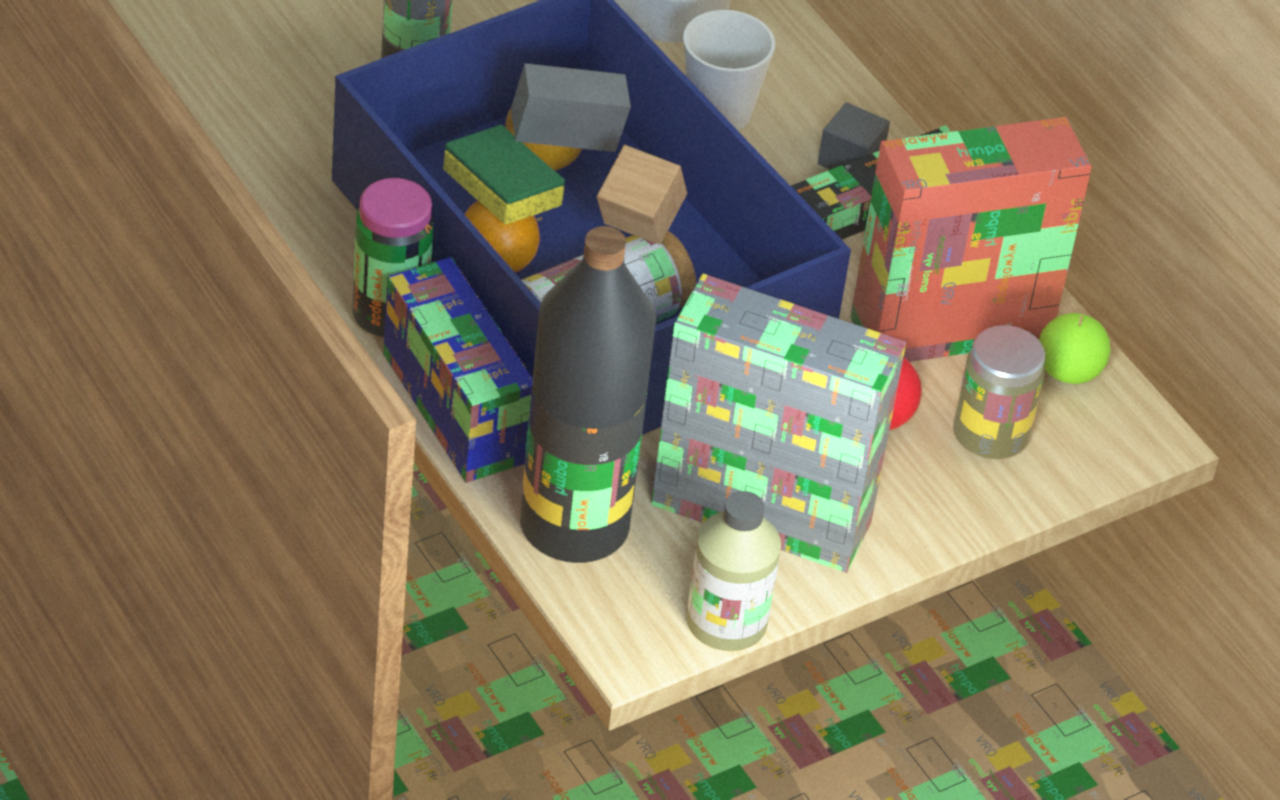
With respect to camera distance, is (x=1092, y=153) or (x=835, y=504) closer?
(x=835, y=504)

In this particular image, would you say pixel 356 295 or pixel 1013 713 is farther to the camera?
pixel 1013 713

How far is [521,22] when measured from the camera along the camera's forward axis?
3.335 meters

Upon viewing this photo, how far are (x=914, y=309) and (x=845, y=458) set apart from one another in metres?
0.249

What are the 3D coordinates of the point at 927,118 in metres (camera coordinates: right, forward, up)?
(0.290, 3.924, 0.284)

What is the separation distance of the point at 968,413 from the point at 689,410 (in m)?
0.262

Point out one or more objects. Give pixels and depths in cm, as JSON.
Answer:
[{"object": "jar", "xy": [999, 392], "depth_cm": 311.5}, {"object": "cube", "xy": [851, 136], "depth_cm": 336.6}]

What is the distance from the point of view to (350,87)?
3.242 m

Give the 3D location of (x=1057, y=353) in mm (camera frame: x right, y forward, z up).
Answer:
(344, 3210, 38)

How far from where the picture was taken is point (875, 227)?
3175 mm

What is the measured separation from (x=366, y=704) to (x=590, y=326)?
0.331m

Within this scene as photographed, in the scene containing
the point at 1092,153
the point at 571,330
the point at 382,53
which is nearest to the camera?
the point at 571,330

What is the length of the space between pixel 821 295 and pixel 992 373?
164 millimetres

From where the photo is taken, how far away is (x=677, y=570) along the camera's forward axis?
306.4 cm

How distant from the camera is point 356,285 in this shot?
3187 millimetres

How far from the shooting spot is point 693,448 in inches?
119.91

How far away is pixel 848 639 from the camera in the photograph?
3.958 m

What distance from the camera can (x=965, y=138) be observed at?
3.139 metres
